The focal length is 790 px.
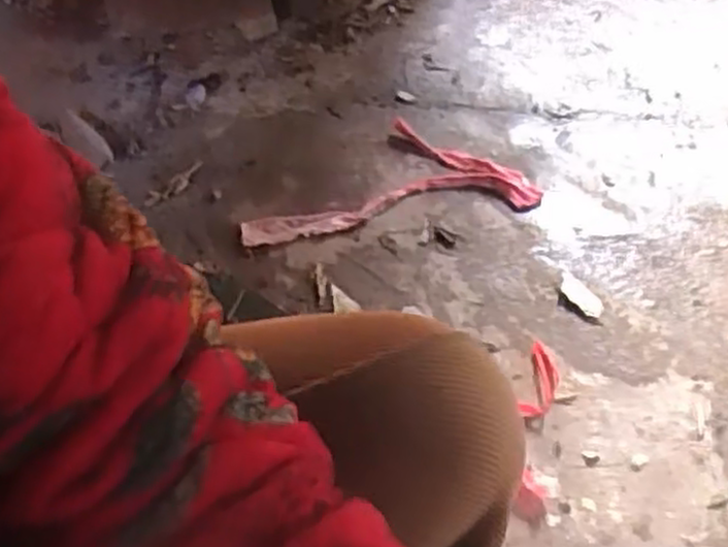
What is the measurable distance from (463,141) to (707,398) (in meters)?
0.450

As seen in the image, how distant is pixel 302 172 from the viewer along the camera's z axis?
1.048 metres

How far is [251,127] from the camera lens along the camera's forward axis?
1.105m

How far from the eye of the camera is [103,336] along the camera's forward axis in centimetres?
27.4

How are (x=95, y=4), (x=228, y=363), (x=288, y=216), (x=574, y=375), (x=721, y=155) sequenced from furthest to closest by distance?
1. (x=95, y=4)
2. (x=721, y=155)
3. (x=288, y=216)
4. (x=574, y=375)
5. (x=228, y=363)

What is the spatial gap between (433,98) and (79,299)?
957mm

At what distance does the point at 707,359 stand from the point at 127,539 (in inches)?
31.20

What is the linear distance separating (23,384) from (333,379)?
0.172m

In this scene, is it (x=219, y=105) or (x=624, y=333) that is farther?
(x=219, y=105)

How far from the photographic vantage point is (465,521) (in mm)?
394

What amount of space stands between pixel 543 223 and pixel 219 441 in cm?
78.5

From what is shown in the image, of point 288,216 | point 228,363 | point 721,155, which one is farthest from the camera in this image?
point 721,155

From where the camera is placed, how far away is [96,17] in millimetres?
1247

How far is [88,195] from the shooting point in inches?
11.52

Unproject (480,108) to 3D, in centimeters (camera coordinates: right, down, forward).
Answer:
(16.8, -24.1, 115.8)

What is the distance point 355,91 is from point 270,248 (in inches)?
12.58

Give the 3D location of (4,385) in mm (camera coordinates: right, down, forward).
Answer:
(-115, 36, 245)

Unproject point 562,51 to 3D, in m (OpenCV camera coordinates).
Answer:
(0.312, -0.352, 1.260)

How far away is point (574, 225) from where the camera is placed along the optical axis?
3.365 ft

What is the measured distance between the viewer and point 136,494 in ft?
0.948

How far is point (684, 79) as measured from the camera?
3.958ft

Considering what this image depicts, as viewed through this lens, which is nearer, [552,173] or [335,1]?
[552,173]

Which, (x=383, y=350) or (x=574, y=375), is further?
(x=574, y=375)
